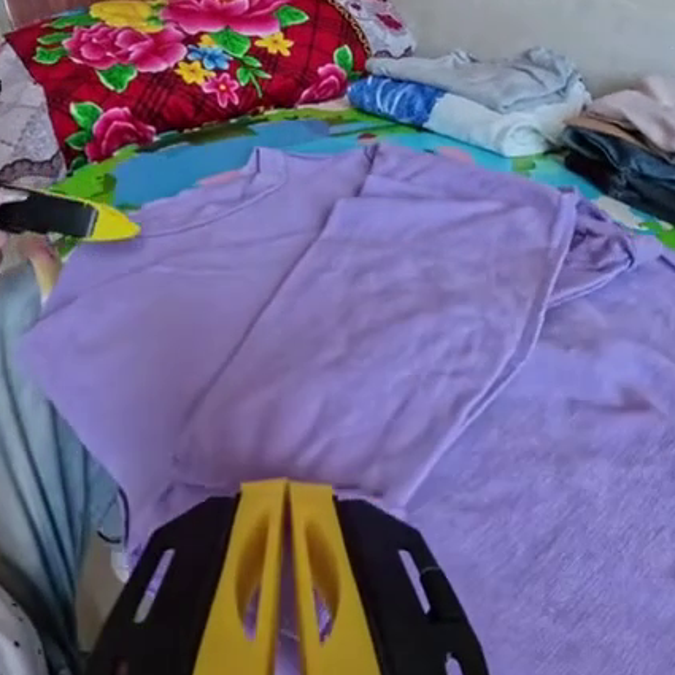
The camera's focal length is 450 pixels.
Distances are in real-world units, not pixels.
Measured point to point, the point at 204,570 and the point at 67,513 are 20.8 in apart.
Measured point to point, the point at 127,189 and the point at 32,550 are 20.7 in apart.
Measured point to point, the point at 420,110 and the point at 362,105 are 6.2 in apart.
